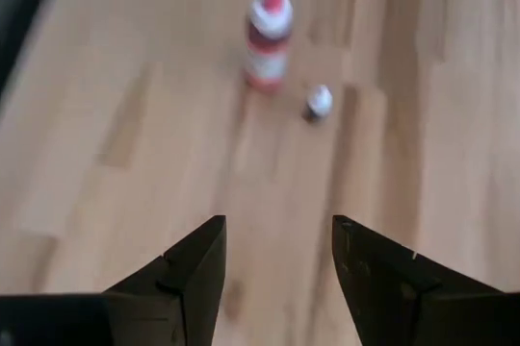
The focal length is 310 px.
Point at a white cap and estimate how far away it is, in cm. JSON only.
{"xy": [318, 102], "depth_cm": 26.3}
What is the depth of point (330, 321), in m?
0.263
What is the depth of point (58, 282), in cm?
25.9
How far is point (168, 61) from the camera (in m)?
0.306
